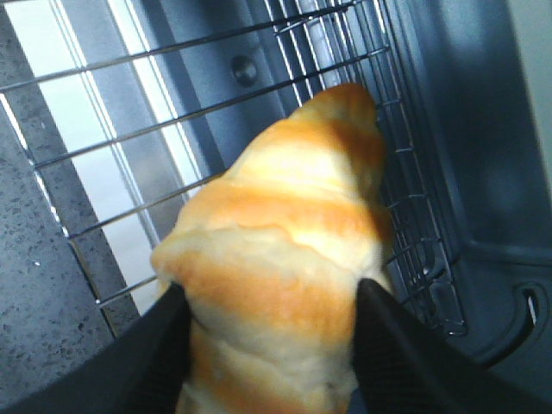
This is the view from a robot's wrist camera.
Q: Estimate depth: point column 139, row 197. Measure in inches.
A: Approximately 6.7 inches.
Q: Looking at this photo, what's the depth of point column 168, row 80 (inches)?
A: Approximately 7.0 inches.
Q: How much further away from here is point column 327, row 30 than point column 354, row 305 (inches)?
A: Approximately 5.4 inches.
